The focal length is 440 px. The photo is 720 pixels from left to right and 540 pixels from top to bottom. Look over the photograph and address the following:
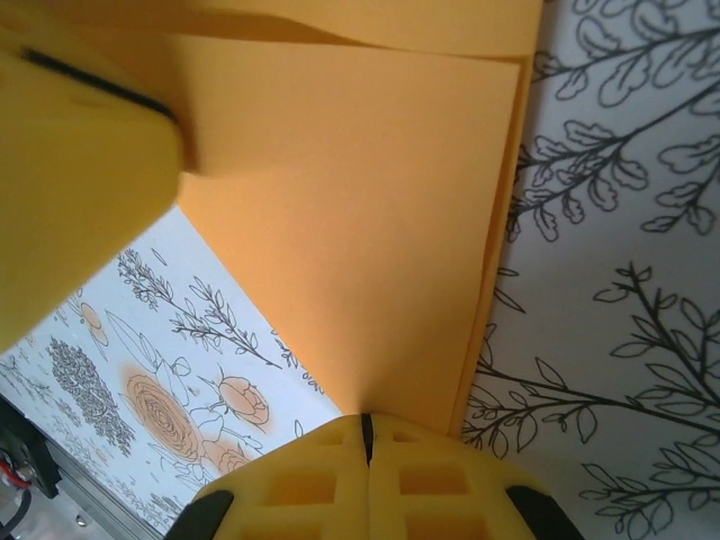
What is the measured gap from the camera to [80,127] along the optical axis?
55mm

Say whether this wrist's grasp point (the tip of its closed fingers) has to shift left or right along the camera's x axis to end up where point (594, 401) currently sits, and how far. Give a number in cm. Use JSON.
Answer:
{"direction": "right", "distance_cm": 3.3}

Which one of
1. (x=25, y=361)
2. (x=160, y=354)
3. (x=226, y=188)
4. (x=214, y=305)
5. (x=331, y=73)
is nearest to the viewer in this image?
(x=331, y=73)

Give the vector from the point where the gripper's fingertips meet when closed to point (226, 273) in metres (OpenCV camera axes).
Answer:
(-0.032, -0.035, 0.005)

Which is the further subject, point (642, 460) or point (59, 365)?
point (59, 365)

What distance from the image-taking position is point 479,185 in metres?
0.06

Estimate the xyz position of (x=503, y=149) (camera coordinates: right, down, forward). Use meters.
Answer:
(0.017, -0.015, 0.054)

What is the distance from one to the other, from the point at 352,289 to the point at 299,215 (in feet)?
0.05

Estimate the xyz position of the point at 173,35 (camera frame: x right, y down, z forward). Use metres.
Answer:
(-0.031, -0.039, 0.072)

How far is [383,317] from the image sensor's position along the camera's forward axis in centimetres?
7.6

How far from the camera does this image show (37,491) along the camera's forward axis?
0.34 meters

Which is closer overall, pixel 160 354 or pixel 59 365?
pixel 160 354

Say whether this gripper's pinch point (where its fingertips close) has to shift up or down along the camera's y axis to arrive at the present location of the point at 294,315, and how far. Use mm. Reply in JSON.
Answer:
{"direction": "up", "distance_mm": 26}

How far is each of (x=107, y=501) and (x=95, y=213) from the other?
27.9 cm

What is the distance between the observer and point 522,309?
0.209ft

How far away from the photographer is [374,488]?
6.3 cm

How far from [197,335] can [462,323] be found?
7.8 centimetres

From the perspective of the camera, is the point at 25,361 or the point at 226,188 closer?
the point at 226,188

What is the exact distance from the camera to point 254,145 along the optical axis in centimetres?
7.3

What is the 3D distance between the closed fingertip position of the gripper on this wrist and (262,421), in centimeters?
3.8

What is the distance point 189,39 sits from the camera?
0.07m

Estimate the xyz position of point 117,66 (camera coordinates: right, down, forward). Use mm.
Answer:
(-43, -36, 76)

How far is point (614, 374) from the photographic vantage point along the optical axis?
0.198 feet

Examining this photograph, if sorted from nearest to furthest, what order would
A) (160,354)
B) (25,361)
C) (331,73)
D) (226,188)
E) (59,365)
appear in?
(331,73), (226,188), (160,354), (59,365), (25,361)

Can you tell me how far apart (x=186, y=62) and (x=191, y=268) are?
4.8 centimetres

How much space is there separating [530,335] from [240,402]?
85mm

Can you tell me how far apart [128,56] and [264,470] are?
0.07m
